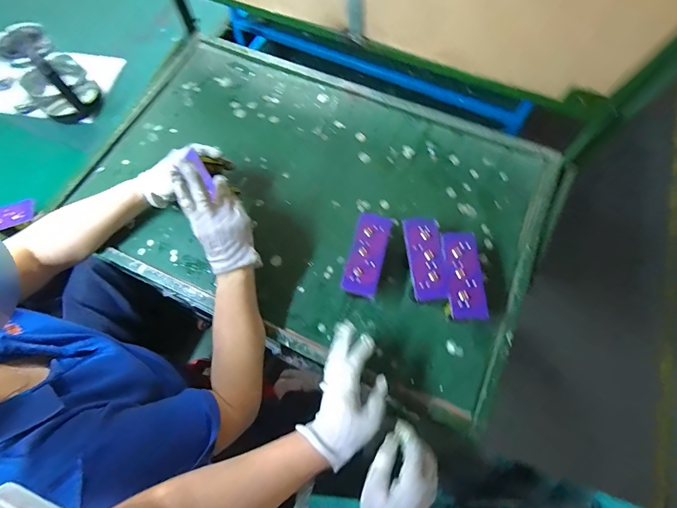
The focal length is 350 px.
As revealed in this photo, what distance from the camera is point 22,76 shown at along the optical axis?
811mm

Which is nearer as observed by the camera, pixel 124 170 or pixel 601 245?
pixel 124 170

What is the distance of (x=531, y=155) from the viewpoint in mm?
672

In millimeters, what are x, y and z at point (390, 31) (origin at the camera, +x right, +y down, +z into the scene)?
(87, -375, 580)

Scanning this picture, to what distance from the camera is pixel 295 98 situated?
2.423ft

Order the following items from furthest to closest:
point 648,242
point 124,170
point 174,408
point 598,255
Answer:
point 598,255
point 648,242
point 124,170
point 174,408

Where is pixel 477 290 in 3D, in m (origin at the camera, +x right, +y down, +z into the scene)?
(0.211, 0.056, 0.526)

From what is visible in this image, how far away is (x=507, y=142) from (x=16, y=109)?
119.8 cm

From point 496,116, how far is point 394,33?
1.309 ft

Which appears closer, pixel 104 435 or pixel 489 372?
pixel 104 435

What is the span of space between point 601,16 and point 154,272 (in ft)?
2.554

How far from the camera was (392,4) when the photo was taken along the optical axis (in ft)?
1.775

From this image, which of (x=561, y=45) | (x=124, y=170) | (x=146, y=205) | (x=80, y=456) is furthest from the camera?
(x=124, y=170)

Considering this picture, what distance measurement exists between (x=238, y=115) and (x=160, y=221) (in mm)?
276

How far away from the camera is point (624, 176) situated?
1.867 m

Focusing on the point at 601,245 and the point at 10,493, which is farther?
the point at 601,245

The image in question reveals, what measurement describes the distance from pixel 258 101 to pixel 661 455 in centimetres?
167.9

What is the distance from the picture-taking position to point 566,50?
516mm

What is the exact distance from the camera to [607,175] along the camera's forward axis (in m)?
1.953

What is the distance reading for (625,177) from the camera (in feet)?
6.104

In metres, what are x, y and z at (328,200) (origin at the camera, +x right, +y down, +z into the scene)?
(-0.019, -0.101, 0.651)

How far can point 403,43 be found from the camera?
1.950 feet

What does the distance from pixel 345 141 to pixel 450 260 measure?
331 mm
